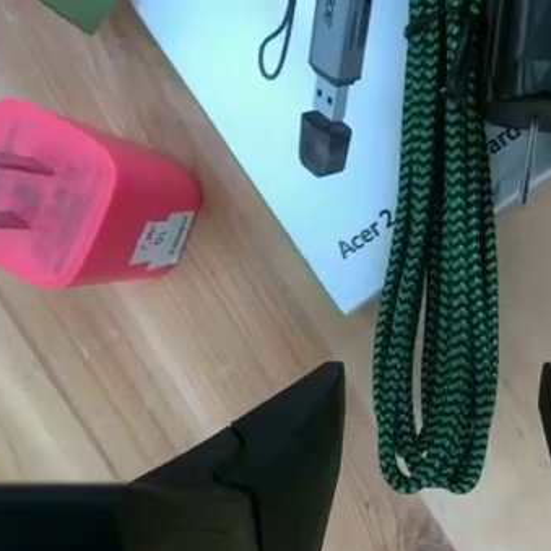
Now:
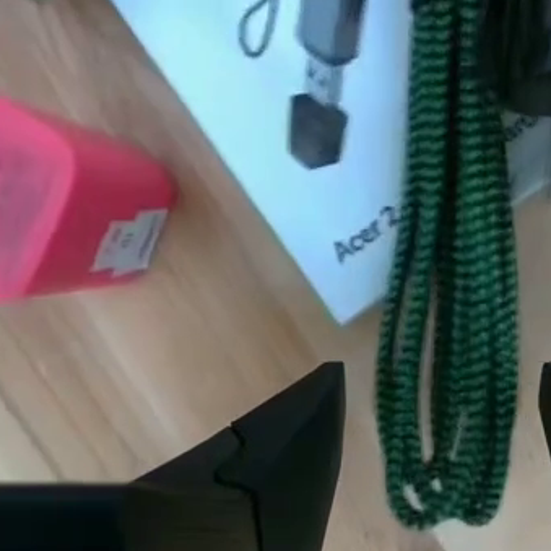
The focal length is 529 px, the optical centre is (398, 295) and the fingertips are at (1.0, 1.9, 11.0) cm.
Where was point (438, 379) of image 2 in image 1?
[428, 365]
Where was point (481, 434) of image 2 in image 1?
[460, 409]
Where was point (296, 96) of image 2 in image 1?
[307, 113]
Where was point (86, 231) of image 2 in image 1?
[126, 230]
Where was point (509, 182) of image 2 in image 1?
[492, 188]
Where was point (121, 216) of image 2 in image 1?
[155, 217]
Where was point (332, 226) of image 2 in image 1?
[337, 227]
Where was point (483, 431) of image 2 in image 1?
[462, 407]
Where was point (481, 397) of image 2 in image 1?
[464, 376]
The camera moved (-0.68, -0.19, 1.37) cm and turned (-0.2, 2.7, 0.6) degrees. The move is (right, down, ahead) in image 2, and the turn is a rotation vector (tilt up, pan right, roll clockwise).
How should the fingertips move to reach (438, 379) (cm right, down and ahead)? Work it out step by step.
Match in image 1: (428, 365)
Lens distortion: small
Without the rotation = (428, 365) rotated by (0.2, -2.7, -0.6) degrees = (404, 363)
Disparity in x = 404 - 438 = -34 px
Pixels from centre = 404 - 398 = 6 px
Depth = (focal length × move right - pixels from centre × move ahead) / disparity = (529 × (-0.68) - 6 × 1.37) / (-34) = (-359.72 - 8.22) / (-34) = -367.94 / (-34) = 10.8 cm
Right of the camera = (x - centre x) × depth / focal length = (438 - 398) × 10.8 / 529 = 0.8 cm
Down from the camera = (y - centre y) × depth / focal length = (379 - 295) × 10.8 / 529 = 1.7 cm
Offset = (right, down, depth) - fingertips = (0.8, 1.7, 10.8) - (1.0, 1.9, 11.0) = (-0.2, -0.2, -0.2) cm
Between the fingers? yes
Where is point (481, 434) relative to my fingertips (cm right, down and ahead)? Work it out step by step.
Match in image 1: (460, 409)
Lens distortion: small
Without the rotation = (460, 409) rotated by (0.2, -2.7, -0.6) degrees = (436, 406)
Disparity in x = 436 - 481 = -45 px
Pixels from centre = 436 - 398 = 38 px
Depth = (focal length × move right - pixels from centre × move ahead) / disparity = (529 × (-0.68) - 38 × 1.37) / (-45) = (-359.72 - 52.06) / (-45) = -411.78 / (-45) = 9.2 cm
Right of the camera = (x - centre x) × depth / focal length = (481 - 398) × 9.2 / 529 = 1.4 cm
Down from the camera = (y - centre y) × depth / focal length = (434 - 295) × 9.2 / 529 = 2.4 cm
Offset = (right, down, depth) - fingertips = (1.4, 2.4, 9.2) - (1.0, 1.9, 11.0) = (0.4, 0.5, -1.8) cm
Between the fingers? yes
